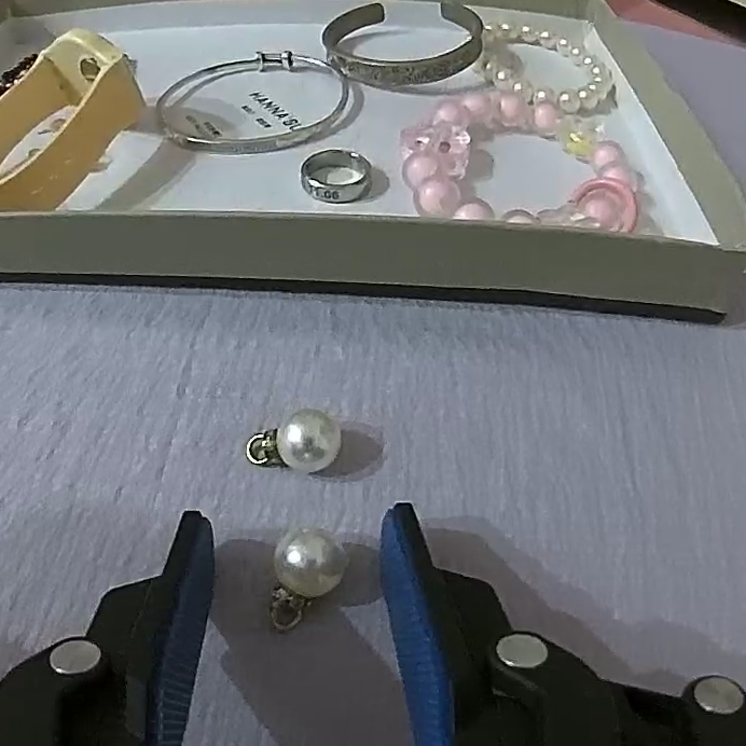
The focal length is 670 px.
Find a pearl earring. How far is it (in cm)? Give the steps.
Position in the image: (308, 442)
Endpoints: (260, 433), (340, 446)
Apparent size = √((340 - 260)² + (446 - 433)²) = 81 px
True size ≈ 1.8 cm
Distance from the camera = focal length · true size / apparent size = 670 · 1.8 / 81 = 14.9 cm
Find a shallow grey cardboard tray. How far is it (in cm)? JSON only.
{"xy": [86, 247], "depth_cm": 16.5}
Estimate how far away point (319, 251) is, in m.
0.159
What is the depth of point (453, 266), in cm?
15.8
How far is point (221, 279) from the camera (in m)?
0.177
